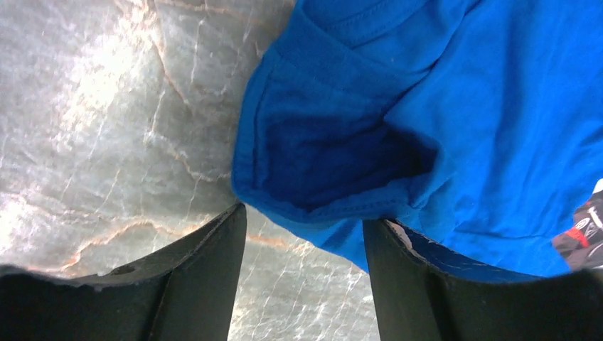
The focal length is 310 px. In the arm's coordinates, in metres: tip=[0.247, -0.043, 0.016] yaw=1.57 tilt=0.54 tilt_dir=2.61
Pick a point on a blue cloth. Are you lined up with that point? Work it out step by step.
Blue cloth: at (422, 113)
Going straight down, the gripper lands at: (302, 209)
Error right in the image: about 0.060 m
Error up in the image: about 0.043 m
Image right, in the arm's axes = (cos(yaw), sin(yaw)) = (cos(1.57), sin(1.57)) = (0.001, 1.000)
Image up, in the arm's axes = (-sin(yaw), cos(yaw)) = (-1.000, 0.001)
Move = error right * image right + error up * image up = 0.060 * (0.001, 1.000) + 0.043 * (-1.000, 0.001) = (-0.043, 0.060) m
New position = tip + move = (0.247, -0.043) + (-0.043, 0.060) = (0.204, 0.017) m
Distance to move = sqrt((-0.043)^2 + 0.060^2) = 0.074 m
Lined up (within 0.02 m)? 0.074 >= 0.02, so no
